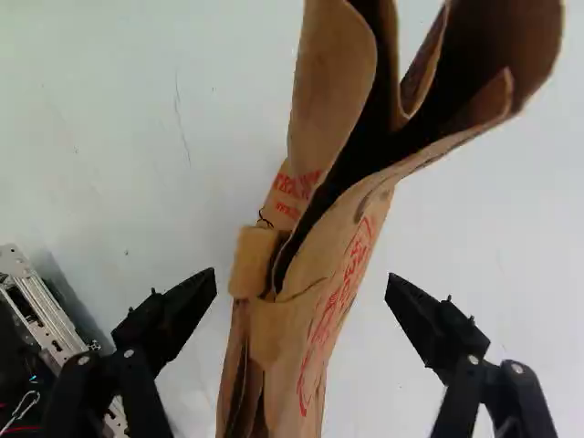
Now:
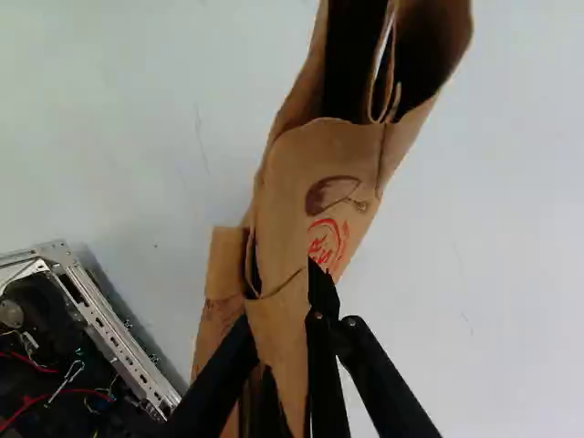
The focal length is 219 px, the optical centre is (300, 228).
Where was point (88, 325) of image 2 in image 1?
[42, 350]
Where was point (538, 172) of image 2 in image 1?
out of view
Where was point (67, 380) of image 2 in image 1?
[16, 416]
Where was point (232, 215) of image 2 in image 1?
[219, 219]
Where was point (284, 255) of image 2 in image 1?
moved
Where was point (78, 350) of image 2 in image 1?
[33, 379]
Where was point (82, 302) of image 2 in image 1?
[35, 321]
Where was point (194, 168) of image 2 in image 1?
[173, 158]
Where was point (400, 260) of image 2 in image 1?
[429, 279]
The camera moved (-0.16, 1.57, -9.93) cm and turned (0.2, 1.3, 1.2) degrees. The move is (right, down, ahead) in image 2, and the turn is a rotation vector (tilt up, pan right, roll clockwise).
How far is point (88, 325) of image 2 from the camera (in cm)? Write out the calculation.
Match in image 1: (42, 350)
Lens distortion: too large to triangulate
Depth by eye: about 42.9 cm
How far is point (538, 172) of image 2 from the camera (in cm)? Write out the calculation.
Match in image 1: out of view, so can't triangulate
Depth by eye: about 46.4 cm
